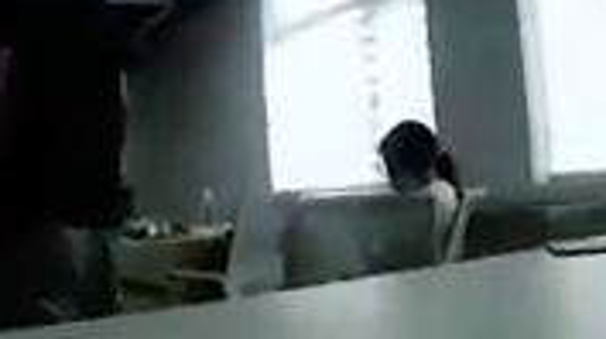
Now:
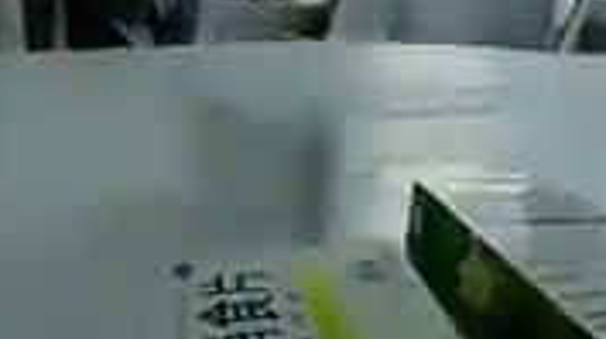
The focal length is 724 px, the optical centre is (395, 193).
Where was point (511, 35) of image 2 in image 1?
[399, 252]
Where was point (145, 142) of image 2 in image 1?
out of view
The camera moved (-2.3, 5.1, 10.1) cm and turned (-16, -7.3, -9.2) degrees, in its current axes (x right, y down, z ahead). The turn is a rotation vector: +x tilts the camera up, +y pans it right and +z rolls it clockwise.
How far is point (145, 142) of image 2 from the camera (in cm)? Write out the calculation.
Same point in image 1: out of view, so can't triangulate
Depth by eye ≈ 48.7 cm
